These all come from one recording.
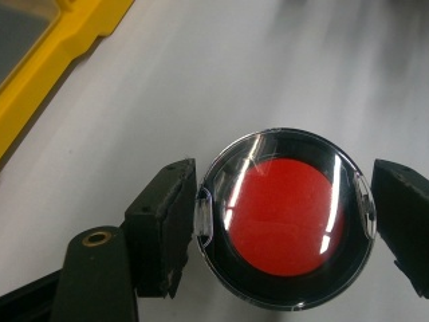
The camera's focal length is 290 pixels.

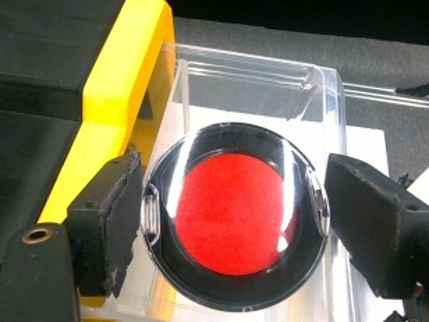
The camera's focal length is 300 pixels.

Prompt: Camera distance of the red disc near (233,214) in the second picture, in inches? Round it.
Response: About 3 in.

